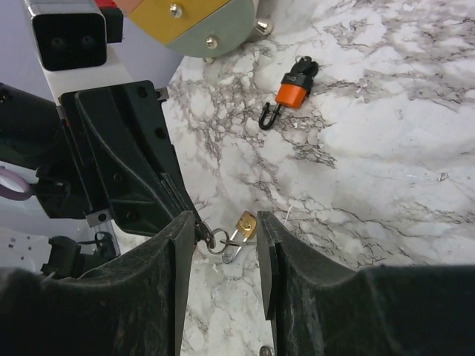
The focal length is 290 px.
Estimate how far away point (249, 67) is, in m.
0.51
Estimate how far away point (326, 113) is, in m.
0.36
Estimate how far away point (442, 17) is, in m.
0.30
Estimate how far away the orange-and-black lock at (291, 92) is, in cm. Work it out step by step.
Real size ≈ 10.7 cm
Edges: (267, 129), (312, 61)
Size in pixels = √((312 − 267)² + (129 − 61)²) = 82 px
Distance from the camera = focal length × real size / size in pixels = 290 × 10.7 / 82 = 37.8 cm
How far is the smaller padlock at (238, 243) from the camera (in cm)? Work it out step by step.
Real size ≈ 7.2 cm
Edges: (230, 263), (252, 214)
Size in pixels = √((252 − 230)² + (263 − 214)²) = 54 px
Distance from the camera = focal length × real size / size in pixels = 290 × 7.2 / 54 = 38.7 cm
